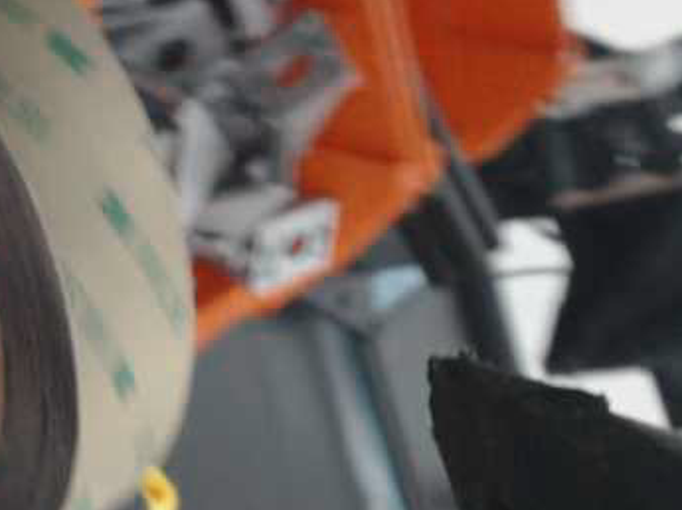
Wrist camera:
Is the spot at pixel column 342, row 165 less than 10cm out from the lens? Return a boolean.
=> false
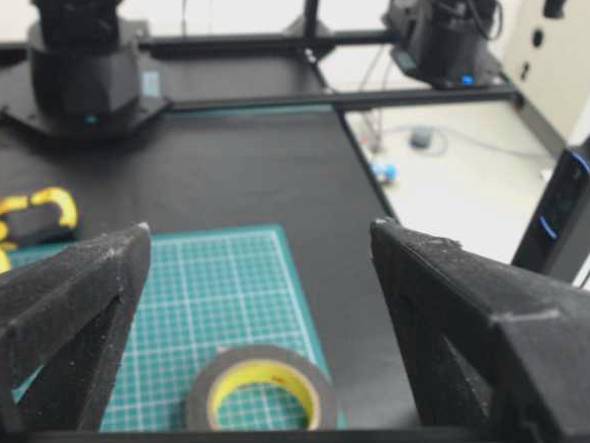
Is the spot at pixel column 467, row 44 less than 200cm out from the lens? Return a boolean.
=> true
